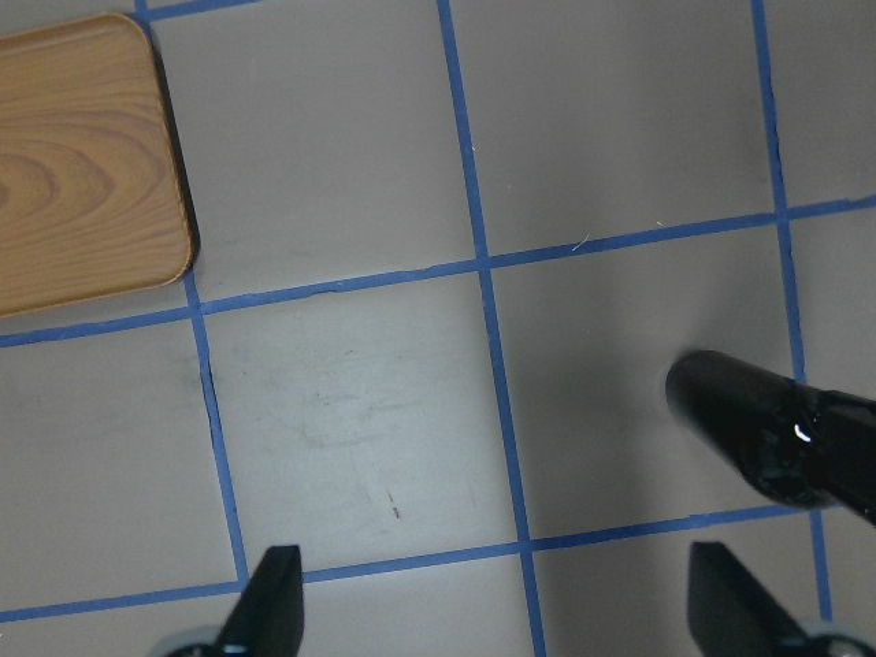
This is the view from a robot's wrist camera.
How far away along the pointing direction is the standing bottle at column 774, row 430 from the gripper fingertips (meters)? Answer: About 0.194 m
Say whether the standing bottle at column 774, row 430 is left of the gripper. Reply YES or NO. Answer: NO
